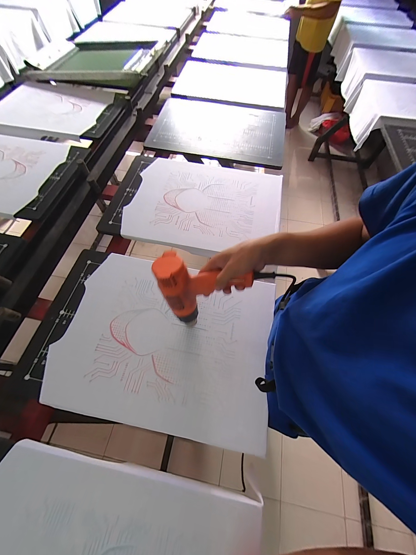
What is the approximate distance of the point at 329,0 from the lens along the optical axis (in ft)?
5.21

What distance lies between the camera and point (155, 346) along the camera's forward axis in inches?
20.58

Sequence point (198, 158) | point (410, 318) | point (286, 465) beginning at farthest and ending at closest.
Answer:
point (286, 465) → point (198, 158) → point (410, 318)

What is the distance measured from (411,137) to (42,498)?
1799 mm

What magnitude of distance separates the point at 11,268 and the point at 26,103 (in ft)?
3.43

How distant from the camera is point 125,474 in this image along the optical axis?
406 mm

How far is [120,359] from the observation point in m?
0.51

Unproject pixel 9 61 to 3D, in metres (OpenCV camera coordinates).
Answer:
(-1.580, -1.725, 1.657)

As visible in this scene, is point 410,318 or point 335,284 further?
point 335,284

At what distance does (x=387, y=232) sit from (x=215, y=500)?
535 mm

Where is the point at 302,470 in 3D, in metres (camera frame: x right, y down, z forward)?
(0.533, 1.092, 1.180)

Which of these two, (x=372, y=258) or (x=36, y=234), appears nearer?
(x=372, y=258)

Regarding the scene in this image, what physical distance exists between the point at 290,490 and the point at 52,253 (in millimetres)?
1602

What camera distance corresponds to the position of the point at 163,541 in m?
0.38

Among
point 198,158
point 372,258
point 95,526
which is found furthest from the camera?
point 198,158

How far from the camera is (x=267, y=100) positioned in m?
2.08

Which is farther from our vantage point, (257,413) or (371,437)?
(257,413)

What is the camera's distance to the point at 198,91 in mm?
1514

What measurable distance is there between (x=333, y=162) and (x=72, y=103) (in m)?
2.43

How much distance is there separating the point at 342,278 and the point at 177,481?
0.49m

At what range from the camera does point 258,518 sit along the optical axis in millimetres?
390

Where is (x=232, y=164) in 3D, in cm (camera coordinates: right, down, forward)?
(10.3, -48.6, 89.6)

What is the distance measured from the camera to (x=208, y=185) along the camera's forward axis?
2.602 ft
